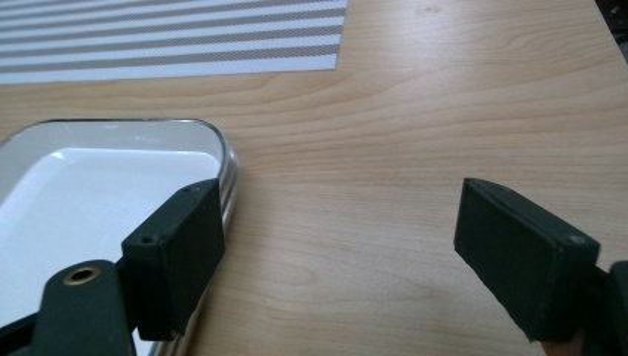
From the viewpoint of this photo, point [575, 303] is 6.3 cm away.
Checking point [498, 278] against point [292, 321], the one with less depth is point [498, 278].
Between point [396, 77] and point [513, 180], the one closer to the camera is point [513, 180].
Measured from the camera, the closer of point [105, 48] and point [322, 226] is point [322, 226].
The vector from point [396, 77] to point [322, 226] has a length of 10.5 cm.
